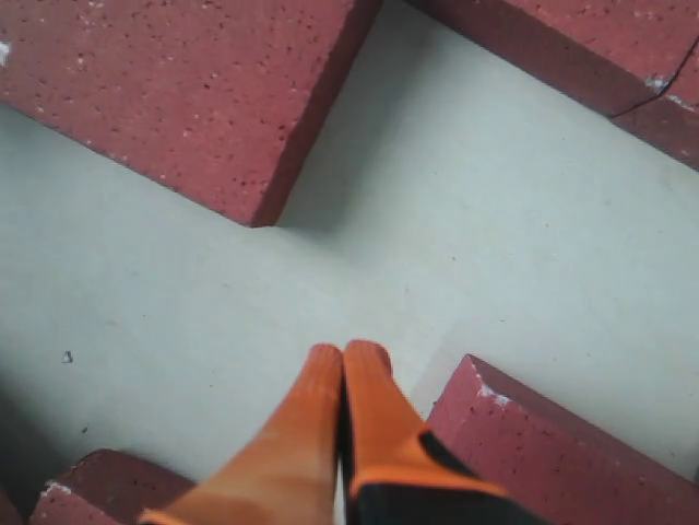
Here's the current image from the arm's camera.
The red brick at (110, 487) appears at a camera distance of 9 inches.
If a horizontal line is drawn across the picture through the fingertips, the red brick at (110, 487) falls below it.
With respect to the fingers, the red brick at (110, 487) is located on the left.
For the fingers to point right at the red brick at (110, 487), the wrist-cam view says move down.
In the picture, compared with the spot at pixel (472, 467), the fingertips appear higher.
